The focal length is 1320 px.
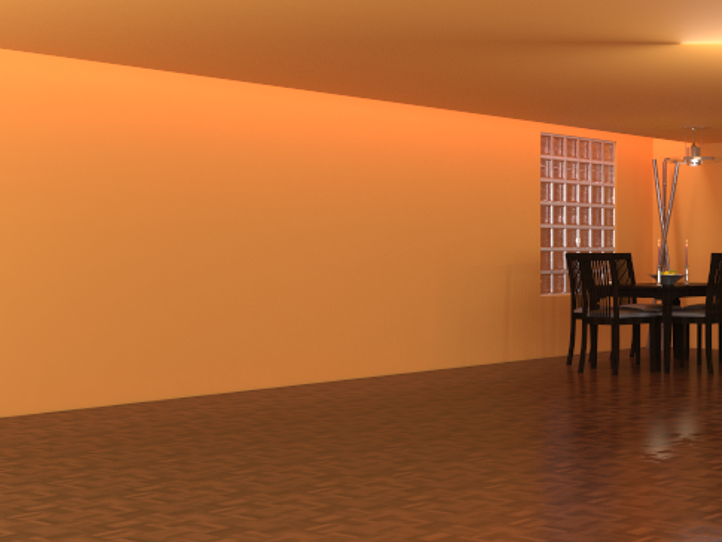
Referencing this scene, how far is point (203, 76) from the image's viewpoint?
7508mm

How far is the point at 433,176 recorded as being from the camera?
899 cm

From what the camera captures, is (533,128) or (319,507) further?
(533,128)

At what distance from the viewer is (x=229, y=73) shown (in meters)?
6.84

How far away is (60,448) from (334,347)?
9.74ft

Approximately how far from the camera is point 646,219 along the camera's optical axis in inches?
435

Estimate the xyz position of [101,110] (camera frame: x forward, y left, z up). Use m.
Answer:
(7.02, 1.33, 0.83)

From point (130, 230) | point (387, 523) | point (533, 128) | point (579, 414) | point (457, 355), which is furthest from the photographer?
point (533, 128)

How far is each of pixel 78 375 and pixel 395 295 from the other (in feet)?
8.07

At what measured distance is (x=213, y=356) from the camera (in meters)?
7.59

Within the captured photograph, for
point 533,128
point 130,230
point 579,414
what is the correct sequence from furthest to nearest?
point 533,128, point 130,230, point 579,414

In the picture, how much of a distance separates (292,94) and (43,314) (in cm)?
212

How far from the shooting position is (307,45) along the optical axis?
19.3 feet

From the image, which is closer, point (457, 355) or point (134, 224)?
point (134, 224)

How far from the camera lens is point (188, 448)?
5483 millimetres

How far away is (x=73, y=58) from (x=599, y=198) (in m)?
4.99

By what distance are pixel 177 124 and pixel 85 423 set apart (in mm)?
1862

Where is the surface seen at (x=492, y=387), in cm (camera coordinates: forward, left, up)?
(778, -78, -69)

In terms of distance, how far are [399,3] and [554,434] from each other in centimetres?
206

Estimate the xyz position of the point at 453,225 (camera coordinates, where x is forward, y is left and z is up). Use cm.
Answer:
(914, -64, 32)

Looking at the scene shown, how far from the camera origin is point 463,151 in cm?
922

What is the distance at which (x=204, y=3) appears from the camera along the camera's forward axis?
4926 mm

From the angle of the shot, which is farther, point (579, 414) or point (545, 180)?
point (545, 180)
